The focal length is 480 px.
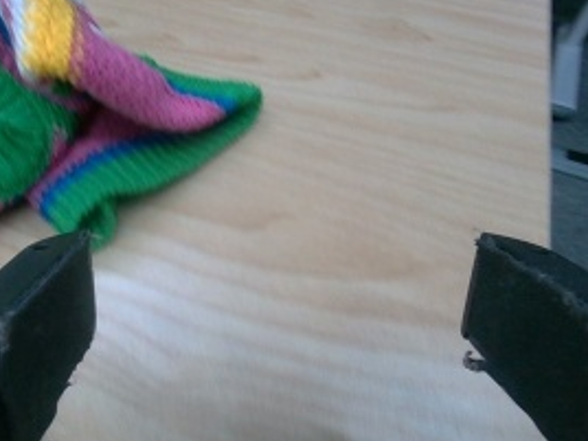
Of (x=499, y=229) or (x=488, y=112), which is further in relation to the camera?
(x=488, y=112)

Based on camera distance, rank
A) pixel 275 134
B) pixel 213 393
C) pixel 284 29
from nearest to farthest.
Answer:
pixel 213 393
pixel 275 134
pixel 284 29

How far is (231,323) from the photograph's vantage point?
0.483ft

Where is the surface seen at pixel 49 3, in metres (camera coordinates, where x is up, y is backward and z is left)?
(0.065, -0.135, 0.073)

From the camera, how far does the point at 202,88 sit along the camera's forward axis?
195mm

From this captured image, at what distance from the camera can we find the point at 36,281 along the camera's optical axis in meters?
0.068

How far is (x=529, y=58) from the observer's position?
27.8 cm

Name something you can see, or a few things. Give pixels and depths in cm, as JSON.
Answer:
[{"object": "knitted cloth", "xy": [3, 115], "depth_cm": 15.0}]

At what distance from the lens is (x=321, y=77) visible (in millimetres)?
245

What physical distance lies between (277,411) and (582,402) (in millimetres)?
80

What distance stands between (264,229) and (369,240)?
3.8cm

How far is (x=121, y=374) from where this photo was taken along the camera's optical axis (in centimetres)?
13.1

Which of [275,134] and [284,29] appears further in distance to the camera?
[284,29]

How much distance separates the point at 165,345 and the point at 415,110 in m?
0.161

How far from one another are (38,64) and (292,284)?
103 millimetres

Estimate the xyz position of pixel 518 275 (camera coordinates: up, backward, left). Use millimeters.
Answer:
(-9, -83, -36)

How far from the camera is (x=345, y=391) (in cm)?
13.8

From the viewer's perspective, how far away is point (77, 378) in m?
0.128
